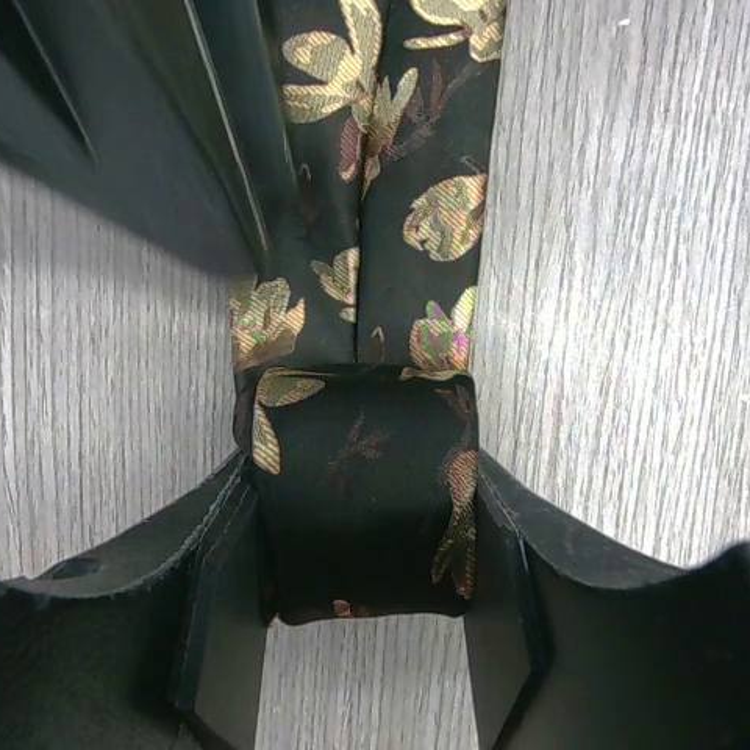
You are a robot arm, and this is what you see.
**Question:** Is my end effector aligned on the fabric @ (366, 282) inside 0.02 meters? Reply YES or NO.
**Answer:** NO

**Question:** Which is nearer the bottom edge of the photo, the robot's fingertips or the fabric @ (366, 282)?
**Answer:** the robot's fingertips

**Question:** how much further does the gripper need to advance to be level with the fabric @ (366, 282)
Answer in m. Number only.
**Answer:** 0.018

